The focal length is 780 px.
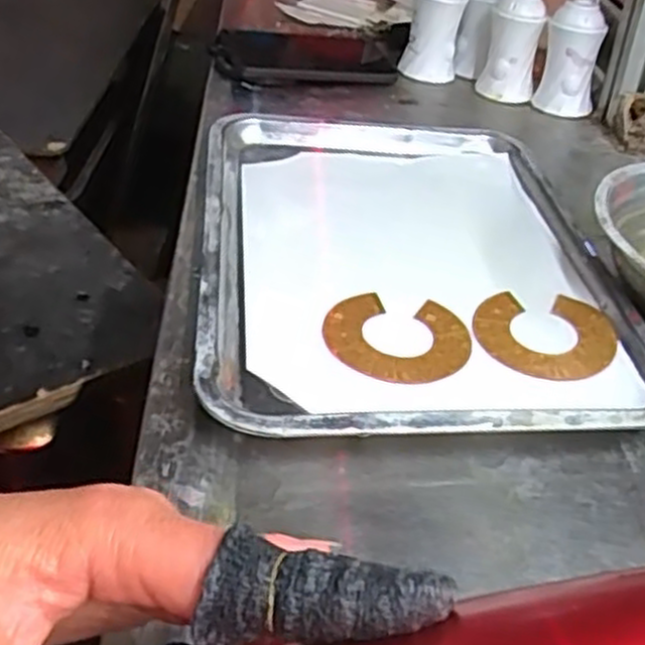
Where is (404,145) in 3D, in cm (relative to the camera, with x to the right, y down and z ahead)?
(6.8, -14.6, 63.8)

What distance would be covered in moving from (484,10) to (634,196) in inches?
12.92

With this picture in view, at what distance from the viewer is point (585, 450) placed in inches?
15.49

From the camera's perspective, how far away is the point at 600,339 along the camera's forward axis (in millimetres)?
455

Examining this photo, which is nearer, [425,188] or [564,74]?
[425,188]

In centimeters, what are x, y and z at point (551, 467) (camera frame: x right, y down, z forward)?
(11.4, 7.2, 38.3)

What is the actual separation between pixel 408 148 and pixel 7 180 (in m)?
0.47

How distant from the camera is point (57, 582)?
0.645 feet

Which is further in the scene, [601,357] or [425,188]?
[425,188]

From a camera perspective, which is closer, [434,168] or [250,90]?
[434,168]

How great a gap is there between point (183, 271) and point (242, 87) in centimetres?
30.3

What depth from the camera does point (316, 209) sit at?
55.8 centimetres

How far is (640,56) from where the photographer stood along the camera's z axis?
69.0 cm

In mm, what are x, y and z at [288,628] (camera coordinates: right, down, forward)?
(-7, 70, 184)

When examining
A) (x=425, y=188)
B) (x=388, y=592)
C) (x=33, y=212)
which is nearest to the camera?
(x=388, y=592)

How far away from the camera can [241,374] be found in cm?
41.0

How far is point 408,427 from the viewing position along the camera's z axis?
1.206ft

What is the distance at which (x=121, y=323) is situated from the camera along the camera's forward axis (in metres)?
0.67

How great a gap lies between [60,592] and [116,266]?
1.880ft

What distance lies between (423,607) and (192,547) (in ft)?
0.19

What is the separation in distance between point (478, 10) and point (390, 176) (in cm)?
27.9

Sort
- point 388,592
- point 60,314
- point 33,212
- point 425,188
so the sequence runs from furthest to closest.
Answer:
point 33,212 → point 60,314 → point 425,188 → point 388,592

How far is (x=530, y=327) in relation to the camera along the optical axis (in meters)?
0.46
